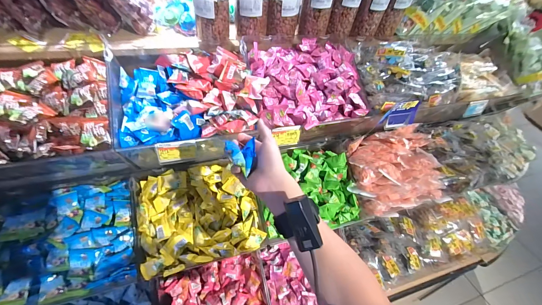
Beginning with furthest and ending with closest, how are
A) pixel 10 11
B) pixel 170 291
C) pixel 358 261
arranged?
pixel 170 291
pixel 10 11
pixel 358 261

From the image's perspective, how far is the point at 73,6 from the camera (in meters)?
0.555

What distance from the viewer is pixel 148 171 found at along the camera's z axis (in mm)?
620

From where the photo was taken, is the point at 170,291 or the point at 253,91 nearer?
the point at 253,91

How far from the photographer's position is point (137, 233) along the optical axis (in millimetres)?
569

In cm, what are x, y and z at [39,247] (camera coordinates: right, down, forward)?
(-51.4, 21.1, 53.7)

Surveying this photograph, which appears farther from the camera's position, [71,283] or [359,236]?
[359,236]

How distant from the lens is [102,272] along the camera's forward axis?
20.98 inches

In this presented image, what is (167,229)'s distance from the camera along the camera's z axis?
58.5 cm

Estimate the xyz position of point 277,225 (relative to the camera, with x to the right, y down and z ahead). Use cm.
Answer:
(0.9, 10.9, 36.4)

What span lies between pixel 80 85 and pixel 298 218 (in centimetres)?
50.9

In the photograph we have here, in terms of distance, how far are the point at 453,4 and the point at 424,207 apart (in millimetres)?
680

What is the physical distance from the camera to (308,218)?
1.015 feet

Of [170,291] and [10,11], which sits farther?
[170,291]

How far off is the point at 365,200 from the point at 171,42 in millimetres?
679

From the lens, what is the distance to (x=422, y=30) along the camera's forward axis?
2.550 feet

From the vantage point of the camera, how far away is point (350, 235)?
84.4 centimetres

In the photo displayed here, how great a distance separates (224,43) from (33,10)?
41.3cm

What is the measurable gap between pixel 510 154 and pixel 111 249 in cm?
138.9

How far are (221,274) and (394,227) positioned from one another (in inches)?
23.75

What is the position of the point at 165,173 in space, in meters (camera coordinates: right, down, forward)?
(-0.274, 0.053, 0.629)

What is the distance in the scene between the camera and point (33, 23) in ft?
1.745

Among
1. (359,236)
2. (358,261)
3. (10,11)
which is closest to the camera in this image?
(358,261)
